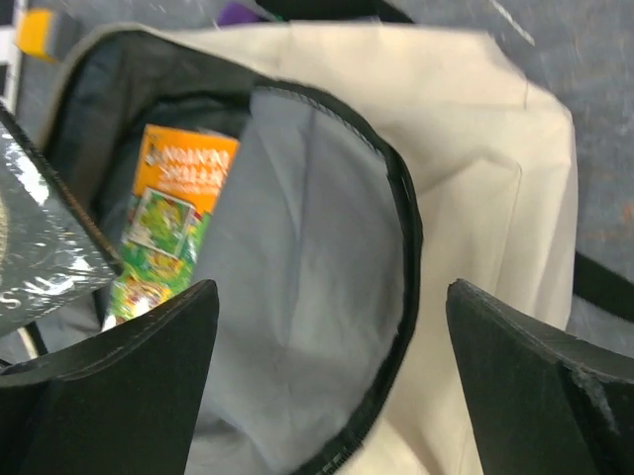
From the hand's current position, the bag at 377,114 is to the right.
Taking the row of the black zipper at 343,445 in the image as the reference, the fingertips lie above it.
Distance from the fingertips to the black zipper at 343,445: 9 centimeters.
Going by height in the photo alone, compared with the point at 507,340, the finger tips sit higher.
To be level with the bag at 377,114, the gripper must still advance 16 centimeters.
